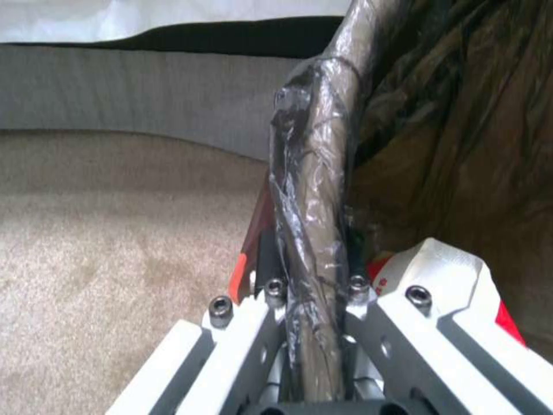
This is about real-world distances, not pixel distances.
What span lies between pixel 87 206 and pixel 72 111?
0.17 m

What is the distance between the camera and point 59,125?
0.56 meters

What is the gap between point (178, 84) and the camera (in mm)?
511

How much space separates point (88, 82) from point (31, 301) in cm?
30.5

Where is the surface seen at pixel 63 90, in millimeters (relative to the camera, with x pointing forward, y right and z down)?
(528, -404, -169)

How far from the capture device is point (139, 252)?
0.46 metres

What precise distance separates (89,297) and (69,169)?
0.22 m

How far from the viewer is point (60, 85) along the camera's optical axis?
20.57 inches

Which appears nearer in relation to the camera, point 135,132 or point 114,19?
point 114,19

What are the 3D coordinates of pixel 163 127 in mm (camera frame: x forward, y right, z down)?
(574, -230, -125)

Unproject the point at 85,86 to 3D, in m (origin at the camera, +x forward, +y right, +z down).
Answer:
(0.527, -0.360, -0.174)

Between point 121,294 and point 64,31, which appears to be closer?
point 64,31

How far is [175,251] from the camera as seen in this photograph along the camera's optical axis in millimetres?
462

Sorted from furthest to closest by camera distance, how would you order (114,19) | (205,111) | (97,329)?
(205,111) → (97,329) → (114,19)

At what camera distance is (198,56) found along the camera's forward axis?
0.47m

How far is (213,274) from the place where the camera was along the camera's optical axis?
44.4cm

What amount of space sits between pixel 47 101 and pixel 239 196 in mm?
398

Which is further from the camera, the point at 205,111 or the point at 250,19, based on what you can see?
the point at 205,111

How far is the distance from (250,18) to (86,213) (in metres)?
0.38

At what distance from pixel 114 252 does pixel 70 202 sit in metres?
0.12

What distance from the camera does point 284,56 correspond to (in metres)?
0.40

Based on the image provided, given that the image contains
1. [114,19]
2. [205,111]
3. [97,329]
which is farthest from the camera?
[205,111]

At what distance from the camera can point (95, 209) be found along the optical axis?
1.598 feet
